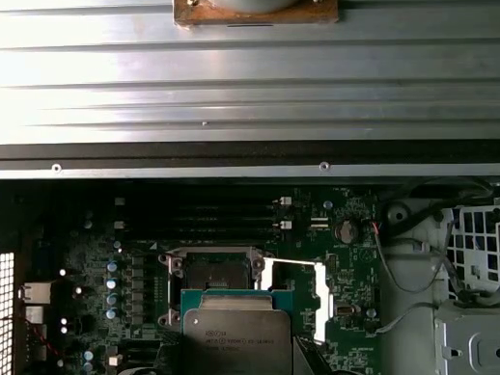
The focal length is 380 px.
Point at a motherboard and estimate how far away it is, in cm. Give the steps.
Position in the image: (134, 245)
Endpoints: (72, 285), (378, 284)
Size in the image = √((378 - 72)² + (285 - 284)²) = 306 px
Physical size ≈ 27.0 cm
Depth = focal length · physical size / size in the image = 380 · 27.0 / 306 = 33.5 cm
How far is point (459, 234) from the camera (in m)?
0.319
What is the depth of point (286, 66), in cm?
37.0
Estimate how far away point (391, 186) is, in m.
0.332
